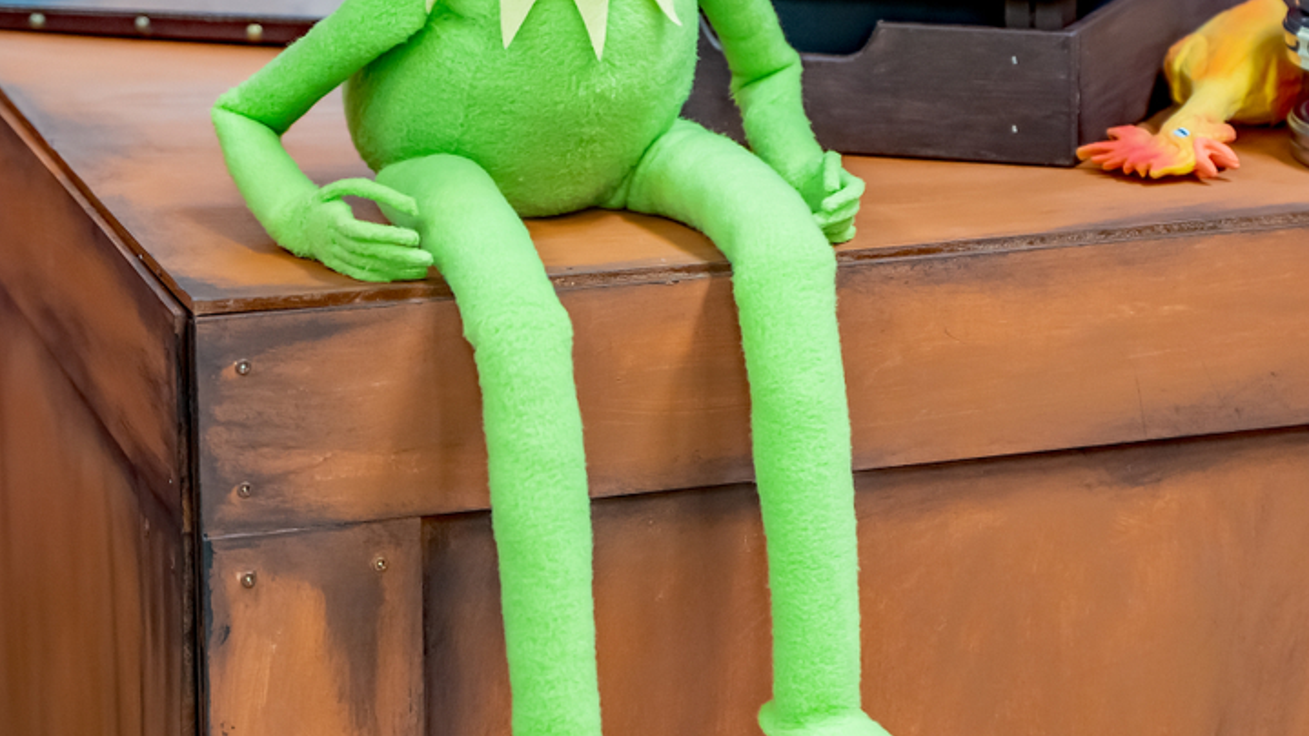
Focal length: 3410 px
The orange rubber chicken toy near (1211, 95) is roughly 0.07 m across.
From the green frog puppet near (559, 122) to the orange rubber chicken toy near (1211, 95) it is 0.43 m.
